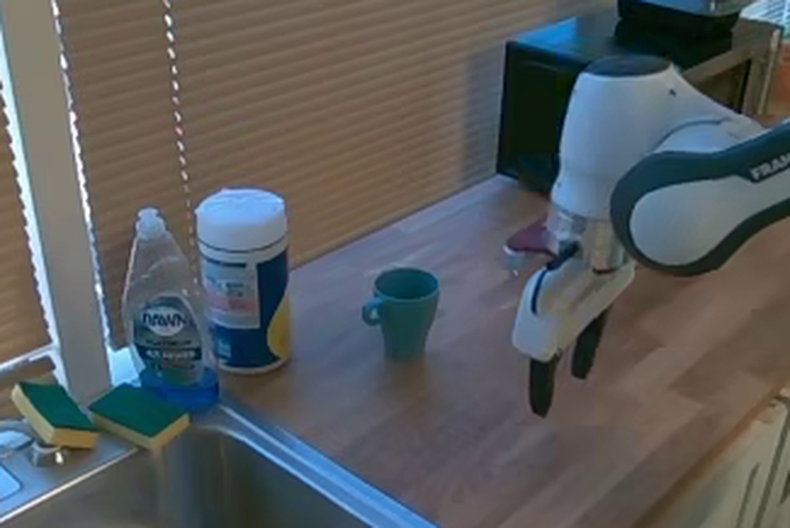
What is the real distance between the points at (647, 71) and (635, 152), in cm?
6.5
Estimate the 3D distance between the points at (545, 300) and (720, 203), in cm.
18.8
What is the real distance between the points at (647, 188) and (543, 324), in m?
0.174
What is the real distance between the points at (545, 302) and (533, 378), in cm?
11.9
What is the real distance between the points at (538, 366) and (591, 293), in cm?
8.6
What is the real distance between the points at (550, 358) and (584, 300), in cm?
6.3
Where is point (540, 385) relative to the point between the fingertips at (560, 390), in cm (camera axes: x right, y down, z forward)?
-3.2, -0.9, -5.6
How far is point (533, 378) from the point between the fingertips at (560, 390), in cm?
6.9
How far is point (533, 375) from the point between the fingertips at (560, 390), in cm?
7.2
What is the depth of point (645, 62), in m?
0.820
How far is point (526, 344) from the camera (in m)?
0.884
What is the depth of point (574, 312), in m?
0.899
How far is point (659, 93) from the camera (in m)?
0.799
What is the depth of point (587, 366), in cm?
102.3
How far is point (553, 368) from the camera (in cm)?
93.2
